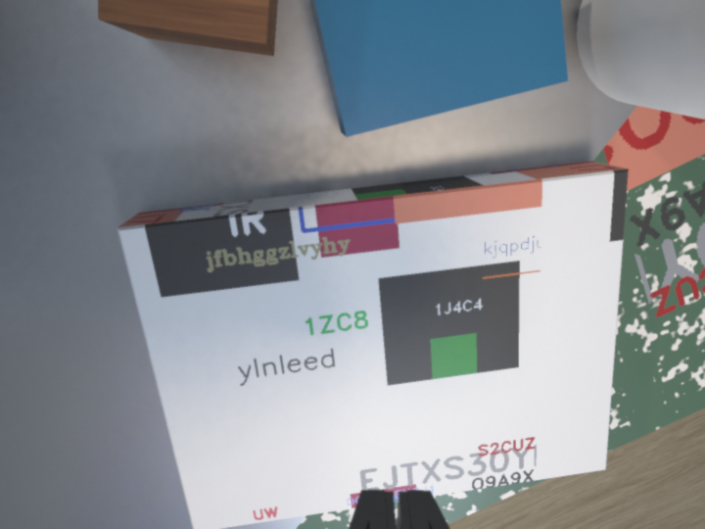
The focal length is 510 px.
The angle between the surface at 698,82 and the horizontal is 84°.
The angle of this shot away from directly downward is 19°.
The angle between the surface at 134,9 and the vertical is 90°.
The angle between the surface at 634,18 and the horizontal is 84°.
